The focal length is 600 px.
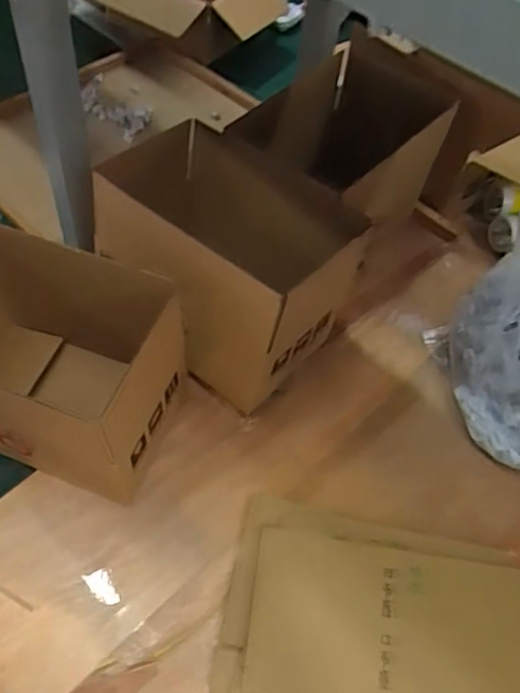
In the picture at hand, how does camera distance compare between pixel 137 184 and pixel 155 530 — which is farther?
pixel 137 184

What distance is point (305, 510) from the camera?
2.204 feet

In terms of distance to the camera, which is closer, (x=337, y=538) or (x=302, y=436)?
(x=337, y=538)

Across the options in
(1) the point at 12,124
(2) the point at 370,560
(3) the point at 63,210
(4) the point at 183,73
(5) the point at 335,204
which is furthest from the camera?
(4) the point at 183,73

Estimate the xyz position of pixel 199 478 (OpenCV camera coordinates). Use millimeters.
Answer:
(-75, 161, 690)

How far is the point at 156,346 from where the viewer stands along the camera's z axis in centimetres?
58.0

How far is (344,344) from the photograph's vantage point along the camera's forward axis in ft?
2.753

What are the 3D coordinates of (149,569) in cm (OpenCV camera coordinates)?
(-12.3, 24.8, 62.4)

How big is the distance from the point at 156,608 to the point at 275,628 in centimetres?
12.7

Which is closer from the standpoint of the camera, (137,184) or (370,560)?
(370,560)

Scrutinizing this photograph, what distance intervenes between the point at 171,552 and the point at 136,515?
0.196 ft

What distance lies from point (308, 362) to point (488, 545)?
1.015 feet

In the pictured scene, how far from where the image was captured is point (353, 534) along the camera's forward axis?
653 millimetres

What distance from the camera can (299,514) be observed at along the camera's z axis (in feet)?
2.188

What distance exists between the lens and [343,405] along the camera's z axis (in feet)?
2.551

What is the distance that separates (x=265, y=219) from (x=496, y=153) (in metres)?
0.384

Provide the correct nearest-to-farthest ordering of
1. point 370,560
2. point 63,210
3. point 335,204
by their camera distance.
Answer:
point 370,560 → point 335,204 → point 63,210

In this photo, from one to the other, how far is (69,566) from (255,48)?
3.663 ft

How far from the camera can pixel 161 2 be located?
1198mm

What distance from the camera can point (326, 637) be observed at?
0.586m

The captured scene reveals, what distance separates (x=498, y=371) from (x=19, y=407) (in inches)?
22.45

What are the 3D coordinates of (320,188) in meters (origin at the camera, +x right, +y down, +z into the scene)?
(0.064, -0.174, 0.716)

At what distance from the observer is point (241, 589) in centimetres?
61.8
